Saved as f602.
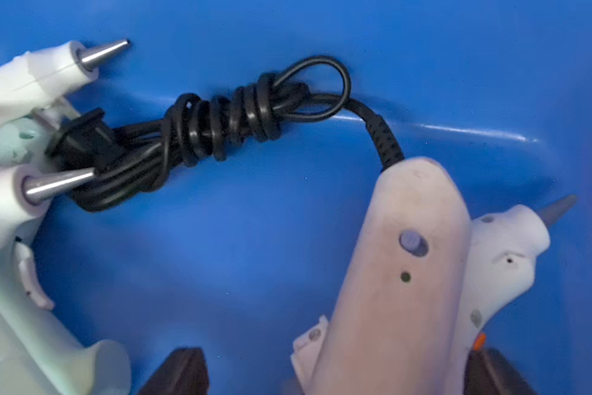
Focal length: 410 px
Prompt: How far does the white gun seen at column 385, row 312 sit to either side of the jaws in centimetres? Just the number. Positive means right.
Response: +1.1

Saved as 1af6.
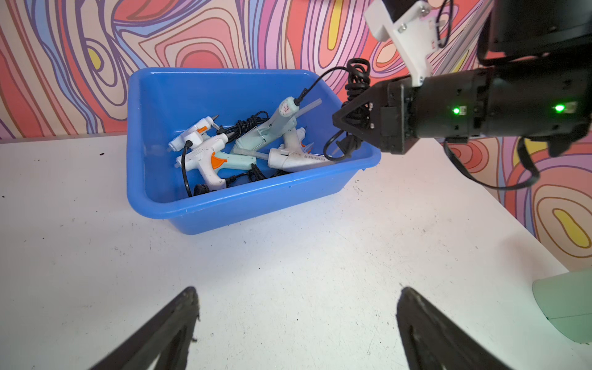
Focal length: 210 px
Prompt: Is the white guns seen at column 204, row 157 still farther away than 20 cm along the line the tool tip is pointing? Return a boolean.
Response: true

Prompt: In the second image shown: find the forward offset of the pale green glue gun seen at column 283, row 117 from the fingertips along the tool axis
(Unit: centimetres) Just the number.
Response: 37.2

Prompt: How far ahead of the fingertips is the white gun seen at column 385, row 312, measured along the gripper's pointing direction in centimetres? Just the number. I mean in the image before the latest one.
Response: 2.1

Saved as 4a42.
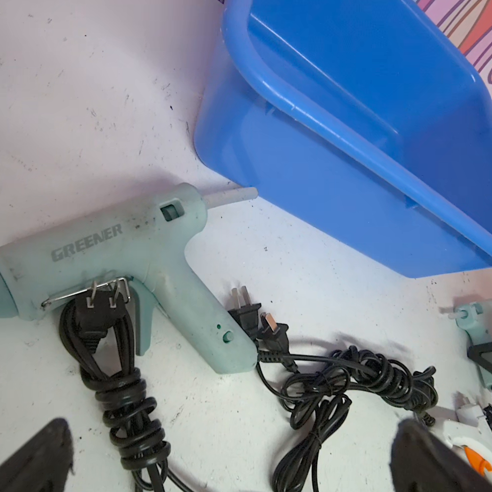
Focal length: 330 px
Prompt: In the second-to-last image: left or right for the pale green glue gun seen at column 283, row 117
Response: left

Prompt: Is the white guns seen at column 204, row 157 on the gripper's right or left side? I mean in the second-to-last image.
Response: left

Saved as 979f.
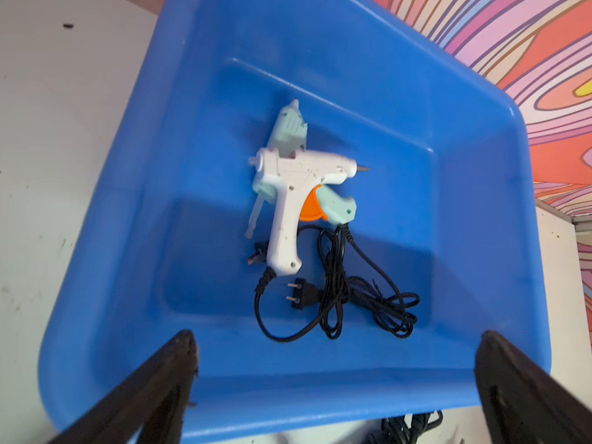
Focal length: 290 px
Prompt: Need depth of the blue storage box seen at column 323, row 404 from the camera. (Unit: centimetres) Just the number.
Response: 16.9

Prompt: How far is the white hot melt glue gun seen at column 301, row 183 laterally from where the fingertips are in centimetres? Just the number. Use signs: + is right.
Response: -3.2

